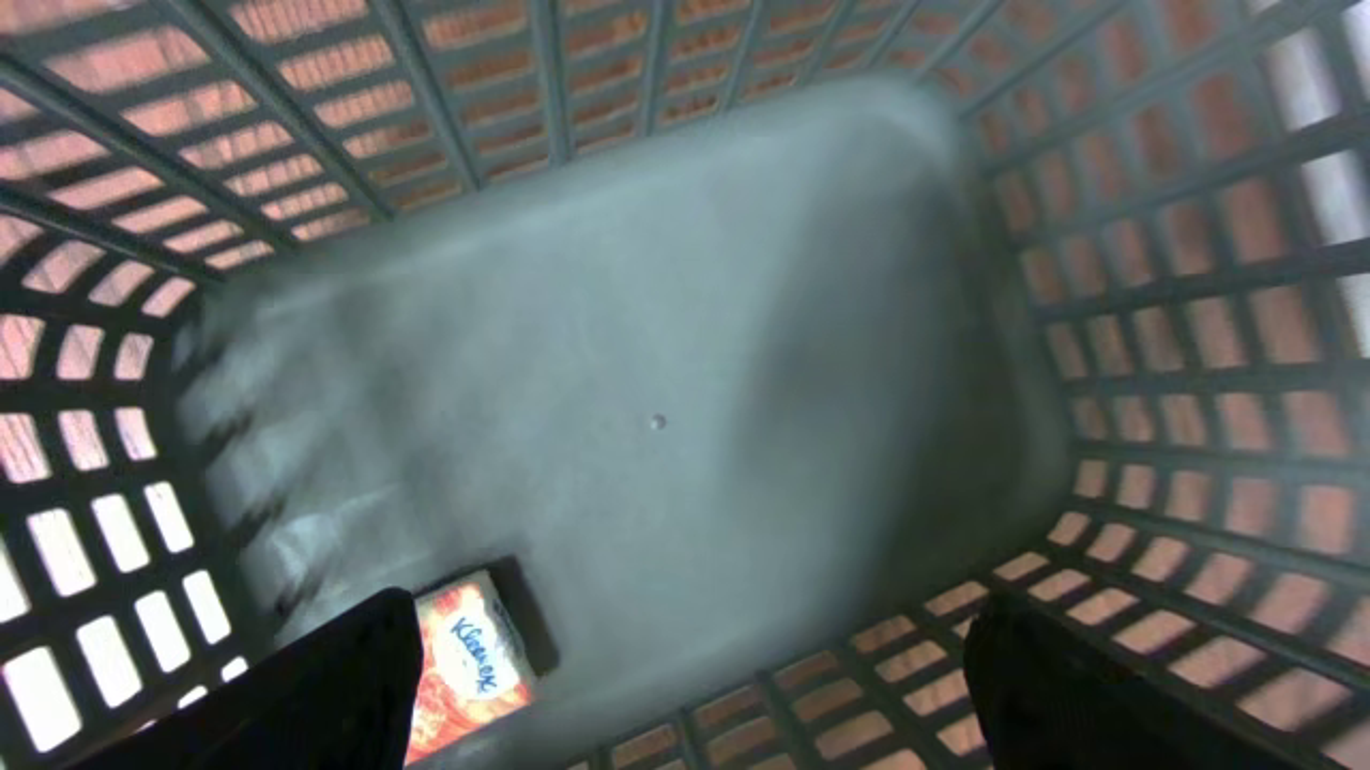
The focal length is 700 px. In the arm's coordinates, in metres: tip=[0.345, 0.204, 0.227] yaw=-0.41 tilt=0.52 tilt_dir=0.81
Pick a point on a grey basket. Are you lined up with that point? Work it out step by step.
Grey basket: at (225, 129)
Where the gripper would land: (592, 479)
Gap right in the picture ≈ -0.104 m
Gap up in the picture ≈ 0.103 m
Picture right, in the arm's axes = (cos(yaw), sin(yaw)) = (cos(-0.41), sin(-0.41)) = (0.917, -0.399)
Picture up, in the arm's axes = (-sin(yaw), cos(yaw)) = (0.399, 0.917)
Move = gap right × picture right + gap up × picture up = -0.104 × (0.917, -0.399) + 0.103 × (0.399, 0.917) = (-0.054, 0.136) m
New position = tip + move = (0.345, 0.204) + (-0.054, 0.136) = (0.291, 0.340) m
Distance to move = √((-0.054)² + 0.136²) = 0.146 m
Lined up (within 0.02 m)? 0.146 ≥ 0.02, so no
